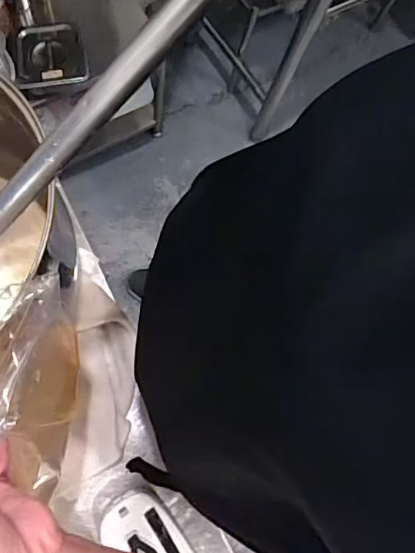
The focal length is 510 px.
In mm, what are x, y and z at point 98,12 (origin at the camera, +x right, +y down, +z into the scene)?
(-301, -737, 1277)

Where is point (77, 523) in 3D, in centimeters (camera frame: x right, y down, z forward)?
(-13.7, 23.7, 55.7)

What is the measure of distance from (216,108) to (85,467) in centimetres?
123.5

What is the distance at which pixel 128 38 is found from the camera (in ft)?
4.44

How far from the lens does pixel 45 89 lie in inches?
39.69

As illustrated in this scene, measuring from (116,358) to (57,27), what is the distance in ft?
2.68

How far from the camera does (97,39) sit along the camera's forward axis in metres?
1.34

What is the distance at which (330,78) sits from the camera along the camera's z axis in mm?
1641

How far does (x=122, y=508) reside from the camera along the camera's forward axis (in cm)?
53.3

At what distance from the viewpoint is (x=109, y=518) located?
0.53 meters

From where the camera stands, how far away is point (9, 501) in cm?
28.1

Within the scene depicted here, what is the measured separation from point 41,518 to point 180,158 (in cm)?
132.9

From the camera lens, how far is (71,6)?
123.4cm

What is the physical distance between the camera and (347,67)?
164.7cm

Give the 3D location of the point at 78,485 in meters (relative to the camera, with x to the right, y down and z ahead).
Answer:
(-0.138, 0.203, 0.559)
